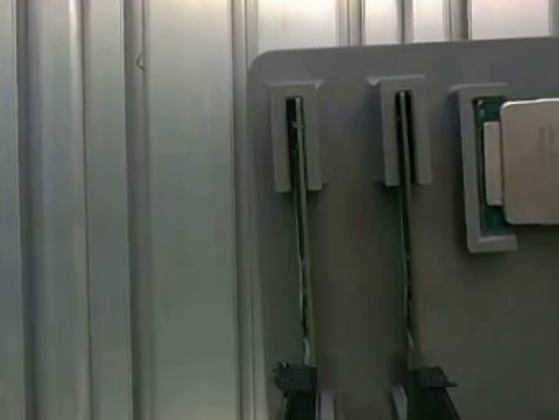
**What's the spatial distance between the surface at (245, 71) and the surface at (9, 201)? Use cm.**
Roughly 9.9 cm

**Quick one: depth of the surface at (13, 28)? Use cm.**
Roughly 24.2 cm

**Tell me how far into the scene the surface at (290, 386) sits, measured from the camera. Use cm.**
Roughly 13.2 cm

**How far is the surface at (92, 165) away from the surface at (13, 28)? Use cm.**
Roughly 5.9 cm

